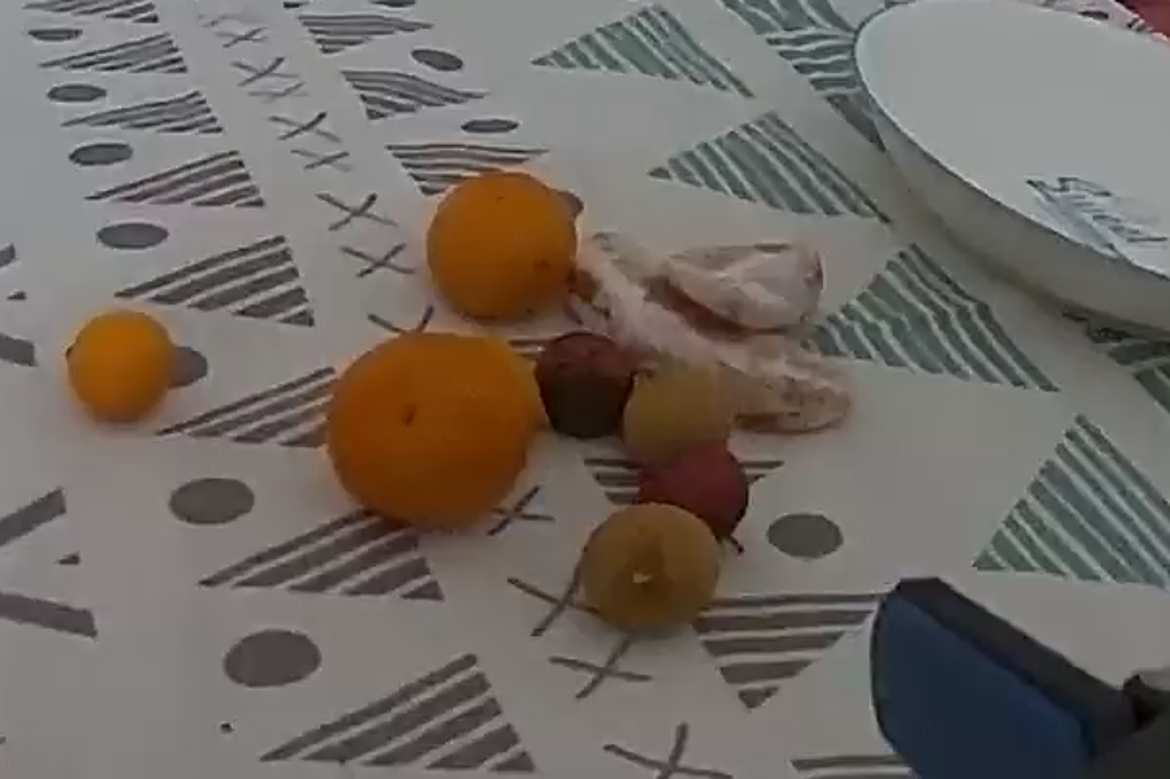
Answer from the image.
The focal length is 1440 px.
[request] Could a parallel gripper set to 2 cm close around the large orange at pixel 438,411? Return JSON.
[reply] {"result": false}
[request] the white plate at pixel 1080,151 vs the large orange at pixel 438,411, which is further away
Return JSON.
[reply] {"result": "white plate"}
